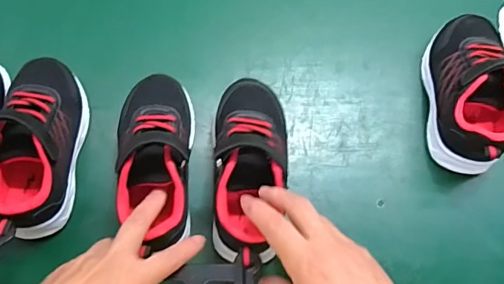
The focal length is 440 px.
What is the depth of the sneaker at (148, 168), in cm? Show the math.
Opposite edges: (158, 73), (151, 254)
Real size parallel to the image plane ≈ 16.1 cm
Size in the image = √((158 - 151)² + (254 - 73)²) = 181 px
Distance from the camera = focal length × real size / size in the image = 440 × 16.1 / 181 = 39.1 cm
